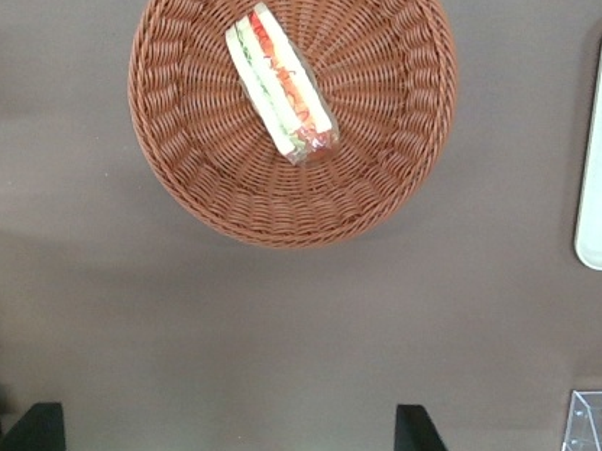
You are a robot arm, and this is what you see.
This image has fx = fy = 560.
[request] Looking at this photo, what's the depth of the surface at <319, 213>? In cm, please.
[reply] 56.2
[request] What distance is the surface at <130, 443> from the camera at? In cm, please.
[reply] 68.7
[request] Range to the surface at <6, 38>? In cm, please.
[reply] 53.2
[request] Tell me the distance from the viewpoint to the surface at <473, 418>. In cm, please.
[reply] 68.7
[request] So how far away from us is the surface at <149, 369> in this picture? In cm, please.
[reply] 65.4
